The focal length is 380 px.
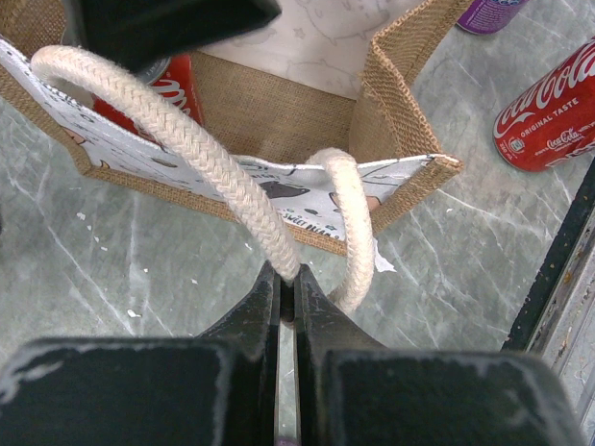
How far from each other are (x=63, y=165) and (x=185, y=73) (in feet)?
0.490

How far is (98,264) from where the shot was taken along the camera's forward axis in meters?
0.272

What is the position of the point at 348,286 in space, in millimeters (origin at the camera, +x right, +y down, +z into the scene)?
(19, 24, 141)

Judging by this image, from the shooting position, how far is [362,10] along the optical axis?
0.727 ft

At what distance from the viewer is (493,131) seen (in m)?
0.322

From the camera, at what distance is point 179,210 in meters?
0.287

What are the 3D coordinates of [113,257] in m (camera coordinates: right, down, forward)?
(-0.135, 0.025, 0.274)

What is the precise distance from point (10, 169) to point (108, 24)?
224mm

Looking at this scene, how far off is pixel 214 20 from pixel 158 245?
0.629 ft

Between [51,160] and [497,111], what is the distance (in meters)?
0.375

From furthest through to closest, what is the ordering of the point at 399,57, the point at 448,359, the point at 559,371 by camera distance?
the point at 559,371 → the point at 399,57 → the point at 448,359

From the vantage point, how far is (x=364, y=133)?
0.222 m

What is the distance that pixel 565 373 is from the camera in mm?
294

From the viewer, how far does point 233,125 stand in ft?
0.998

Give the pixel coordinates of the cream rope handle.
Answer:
(181,137)

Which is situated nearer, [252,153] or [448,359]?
[448,359]

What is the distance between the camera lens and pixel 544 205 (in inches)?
12.71

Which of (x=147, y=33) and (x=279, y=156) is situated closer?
(x=147, y=33)
